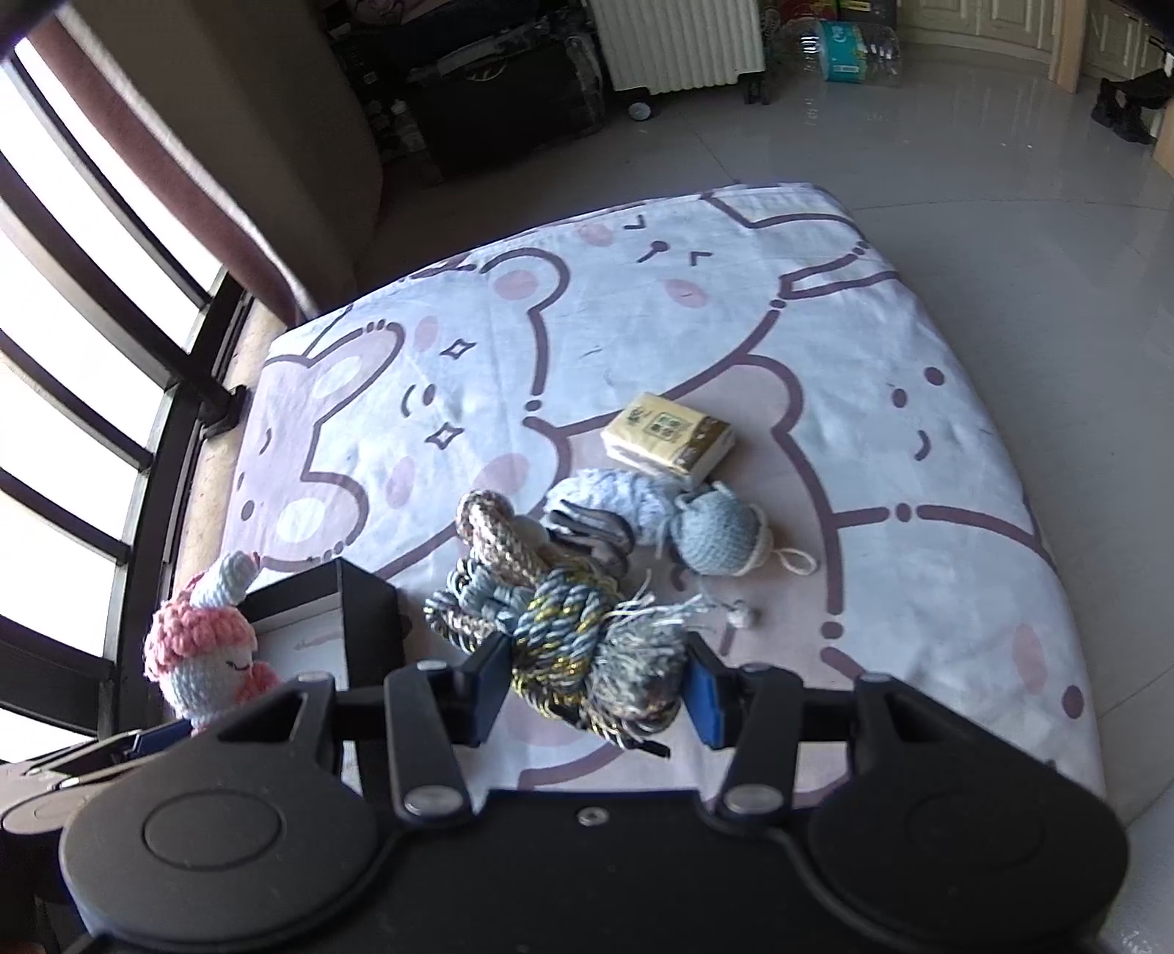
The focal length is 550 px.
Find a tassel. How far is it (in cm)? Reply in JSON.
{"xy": [573, 624], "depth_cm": 13.1}
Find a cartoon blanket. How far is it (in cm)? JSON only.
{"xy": [844, 368], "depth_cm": 38.5}
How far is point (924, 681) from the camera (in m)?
0.279
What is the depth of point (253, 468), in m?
0.509
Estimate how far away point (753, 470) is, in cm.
36.5
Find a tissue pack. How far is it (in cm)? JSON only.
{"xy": [668, 437], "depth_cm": 35.5}
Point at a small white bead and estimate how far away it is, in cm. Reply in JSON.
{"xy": [742, 615], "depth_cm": 31.6}
